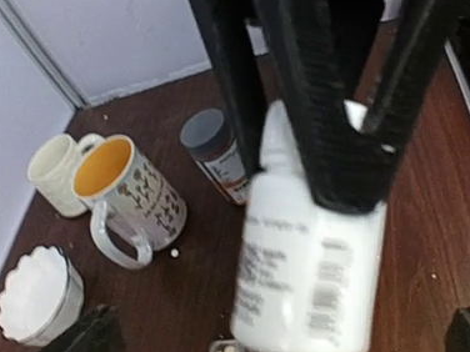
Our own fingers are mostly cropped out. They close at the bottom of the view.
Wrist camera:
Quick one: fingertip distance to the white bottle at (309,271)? Roughly 1.1 in
